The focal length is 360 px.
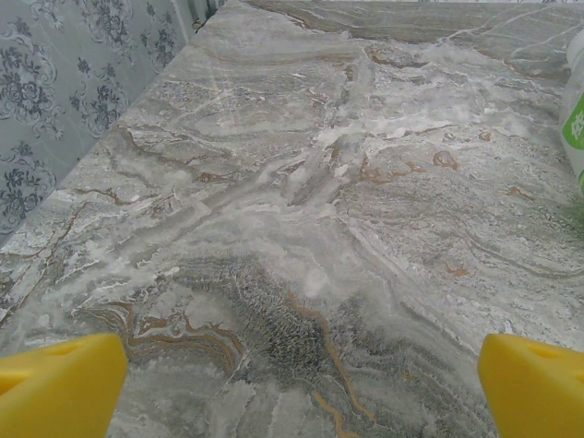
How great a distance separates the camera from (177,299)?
0.173 meters

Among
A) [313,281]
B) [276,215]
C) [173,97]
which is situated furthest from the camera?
[173,97]

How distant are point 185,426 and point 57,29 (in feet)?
1.021

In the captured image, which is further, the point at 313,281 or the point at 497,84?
the point at 497,84

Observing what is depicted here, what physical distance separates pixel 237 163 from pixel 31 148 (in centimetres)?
17.9

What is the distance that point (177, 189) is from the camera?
221 millimetres

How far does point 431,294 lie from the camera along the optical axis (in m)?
0.160

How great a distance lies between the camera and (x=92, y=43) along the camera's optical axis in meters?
0.320

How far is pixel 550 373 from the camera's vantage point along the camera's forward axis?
0.222 feet

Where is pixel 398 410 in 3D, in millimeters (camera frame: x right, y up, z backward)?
(40, -72, -134)

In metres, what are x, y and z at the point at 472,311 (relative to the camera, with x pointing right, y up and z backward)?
(0.078, -0.040, -0.154)

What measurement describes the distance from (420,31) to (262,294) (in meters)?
0.272

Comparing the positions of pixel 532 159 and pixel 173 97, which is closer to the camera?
pixel 532 159

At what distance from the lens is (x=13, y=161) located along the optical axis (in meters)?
0.270

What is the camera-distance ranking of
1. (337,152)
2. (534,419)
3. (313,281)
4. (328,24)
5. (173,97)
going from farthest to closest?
(328,24)
(173,97)
(337,152)
(313,281)
(534,419)

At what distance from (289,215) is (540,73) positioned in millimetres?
213

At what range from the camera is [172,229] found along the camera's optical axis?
0.660 ft

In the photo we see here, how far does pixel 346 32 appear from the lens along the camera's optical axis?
12.72 inches

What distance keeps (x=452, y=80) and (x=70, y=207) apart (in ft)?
0.891

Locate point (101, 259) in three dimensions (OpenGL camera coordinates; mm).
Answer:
(-102, -22, -193)

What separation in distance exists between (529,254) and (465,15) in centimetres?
25.6

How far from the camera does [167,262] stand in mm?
187

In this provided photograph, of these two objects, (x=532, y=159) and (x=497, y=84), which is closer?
(x=532, y=159)
